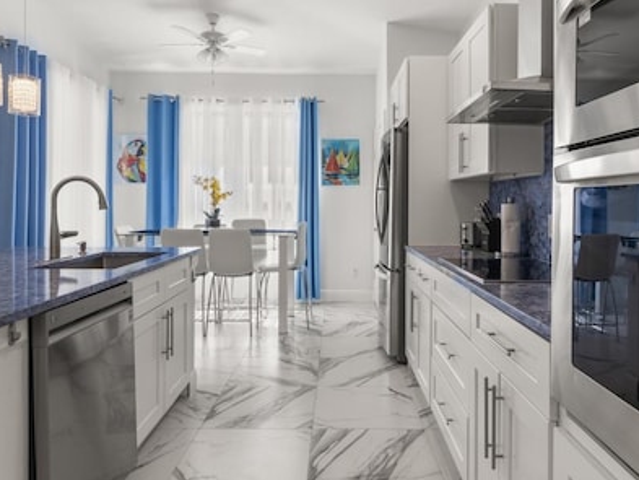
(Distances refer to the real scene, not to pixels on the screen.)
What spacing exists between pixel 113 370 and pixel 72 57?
4.71m

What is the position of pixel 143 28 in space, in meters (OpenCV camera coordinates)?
(-1.71, -2.08, 5.43)

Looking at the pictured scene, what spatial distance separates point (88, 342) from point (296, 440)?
1294 mm

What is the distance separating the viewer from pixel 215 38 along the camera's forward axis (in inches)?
200

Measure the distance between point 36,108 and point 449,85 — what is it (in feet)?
8.54

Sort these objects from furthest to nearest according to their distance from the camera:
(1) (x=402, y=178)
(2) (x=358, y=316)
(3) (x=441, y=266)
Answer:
(2) (x=358, y=316) → (1) (x=402, y=178) → (3) (x=441, y=266)

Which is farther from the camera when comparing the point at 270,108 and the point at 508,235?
the point at 270,108

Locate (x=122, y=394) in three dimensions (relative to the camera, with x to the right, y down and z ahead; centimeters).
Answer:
(-72, 57, 207)

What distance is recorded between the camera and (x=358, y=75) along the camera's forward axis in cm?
675

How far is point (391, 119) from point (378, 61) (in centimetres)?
207

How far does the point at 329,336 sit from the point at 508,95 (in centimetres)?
321

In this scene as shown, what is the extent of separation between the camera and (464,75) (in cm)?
314

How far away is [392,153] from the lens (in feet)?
12.7

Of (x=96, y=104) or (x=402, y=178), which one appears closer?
(x=402, y=178)

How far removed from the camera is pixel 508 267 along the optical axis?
233cm

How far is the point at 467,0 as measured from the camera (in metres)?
4.30

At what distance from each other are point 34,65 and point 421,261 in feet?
12.1

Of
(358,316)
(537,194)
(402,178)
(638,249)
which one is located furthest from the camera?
(358,316)

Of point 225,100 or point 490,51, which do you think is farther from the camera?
point 225,100

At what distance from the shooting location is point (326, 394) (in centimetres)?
339

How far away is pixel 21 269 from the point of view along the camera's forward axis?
2341mm

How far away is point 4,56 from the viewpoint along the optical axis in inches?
169

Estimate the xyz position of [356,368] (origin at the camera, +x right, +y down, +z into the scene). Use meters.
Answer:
(0.27, 0.91, 3.93)
